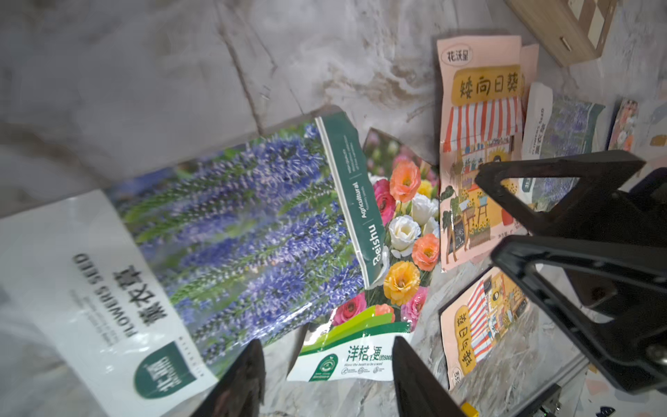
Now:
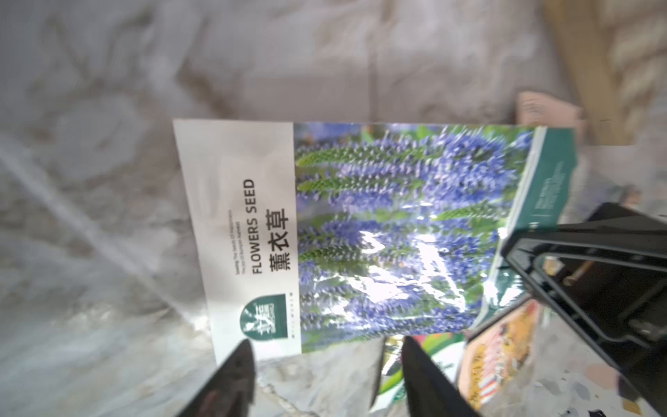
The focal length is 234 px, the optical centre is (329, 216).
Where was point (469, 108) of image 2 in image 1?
[377, 72]
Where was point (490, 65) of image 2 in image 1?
[391, 17]
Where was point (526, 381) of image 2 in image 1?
[531, 327]
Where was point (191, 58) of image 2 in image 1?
[3, 115]
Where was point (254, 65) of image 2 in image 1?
[84, 100]
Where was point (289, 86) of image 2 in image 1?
[136, 110]
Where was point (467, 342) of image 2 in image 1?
[443, 308]
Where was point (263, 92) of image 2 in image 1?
[106, 126]
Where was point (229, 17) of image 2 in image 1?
[32, 58]
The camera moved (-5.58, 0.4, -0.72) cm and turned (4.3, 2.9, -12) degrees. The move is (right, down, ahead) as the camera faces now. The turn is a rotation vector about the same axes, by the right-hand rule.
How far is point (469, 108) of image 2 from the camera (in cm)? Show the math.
Match in image 1: (377, 72)
Lens distortion: small, but non-square pixels can throw off triangulation
Estimated depth ≈ 15.5 cm
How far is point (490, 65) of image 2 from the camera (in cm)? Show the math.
Match in image 1: (391, 17)
Lens distortion: small, but non-square pixels can throw off triangulation
Estimated depth ≈ 15.5 cm
